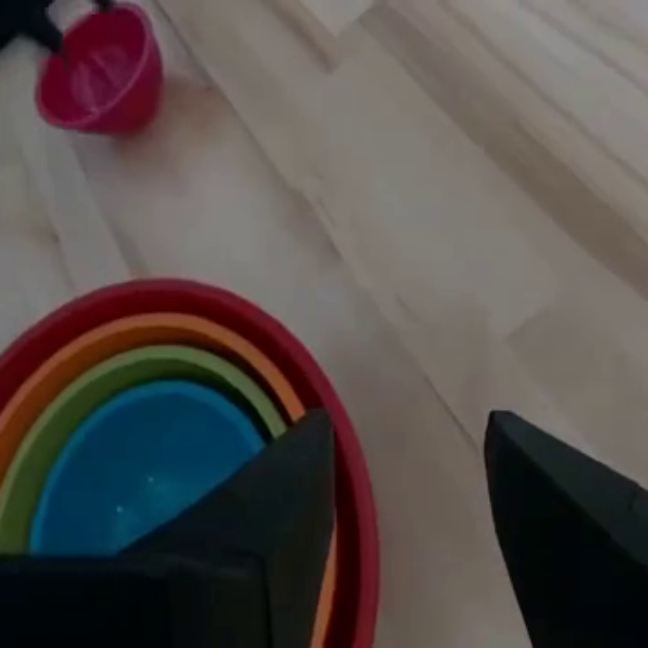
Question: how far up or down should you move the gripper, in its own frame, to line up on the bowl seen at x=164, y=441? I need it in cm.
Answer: down 11.4

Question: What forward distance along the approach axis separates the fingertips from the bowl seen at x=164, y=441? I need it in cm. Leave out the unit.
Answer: 18.0

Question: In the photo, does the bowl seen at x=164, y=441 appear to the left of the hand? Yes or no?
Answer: Yes.

